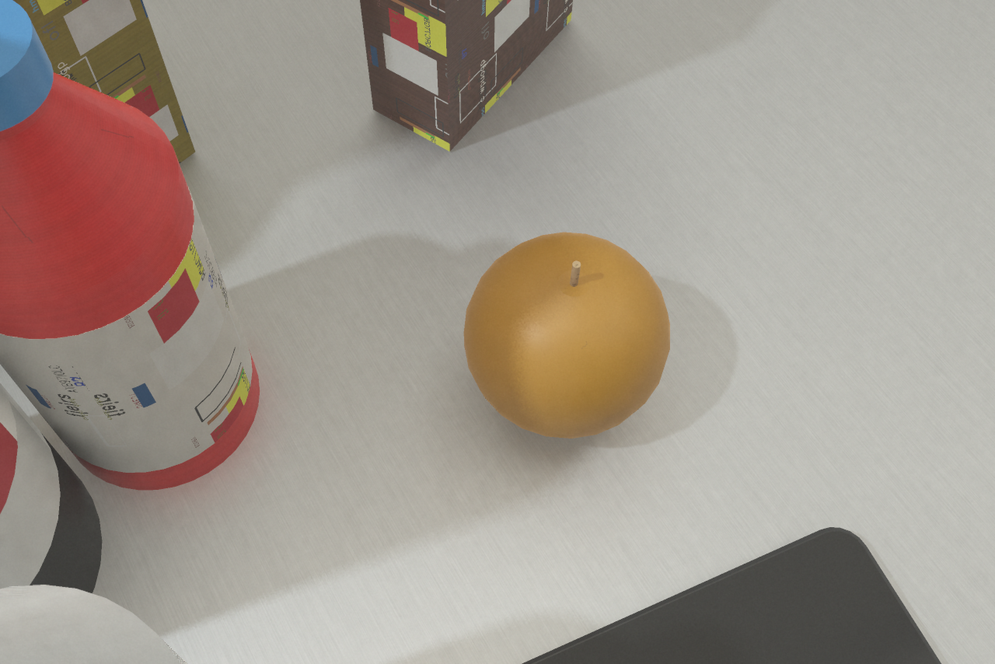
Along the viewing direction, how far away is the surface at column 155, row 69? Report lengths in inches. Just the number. 14.9
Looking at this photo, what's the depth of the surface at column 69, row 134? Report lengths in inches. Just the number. 9.5
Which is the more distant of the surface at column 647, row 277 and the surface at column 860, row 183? surface at column 860, row 183
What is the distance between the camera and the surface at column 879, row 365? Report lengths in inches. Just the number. 14.9
